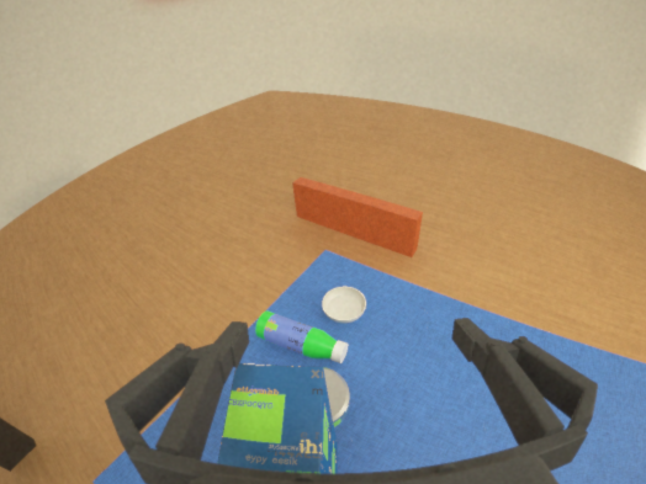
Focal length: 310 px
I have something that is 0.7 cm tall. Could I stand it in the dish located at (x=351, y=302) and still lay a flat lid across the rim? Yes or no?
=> Yes.
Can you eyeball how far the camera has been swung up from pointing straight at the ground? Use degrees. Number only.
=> 50
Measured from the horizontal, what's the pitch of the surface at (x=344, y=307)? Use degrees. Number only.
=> 0
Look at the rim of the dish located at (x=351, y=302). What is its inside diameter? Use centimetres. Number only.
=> 6.7
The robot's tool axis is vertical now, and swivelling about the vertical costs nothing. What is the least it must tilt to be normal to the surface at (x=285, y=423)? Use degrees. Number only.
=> 0
